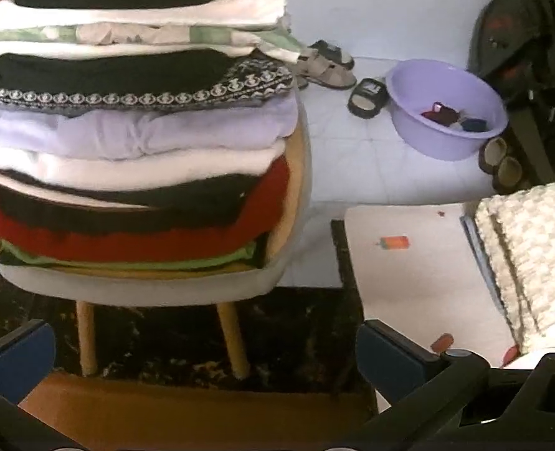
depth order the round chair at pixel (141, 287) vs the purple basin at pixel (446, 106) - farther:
the purple basin
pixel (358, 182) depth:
142.7 centimeters
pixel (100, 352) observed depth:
97.9 centimeters
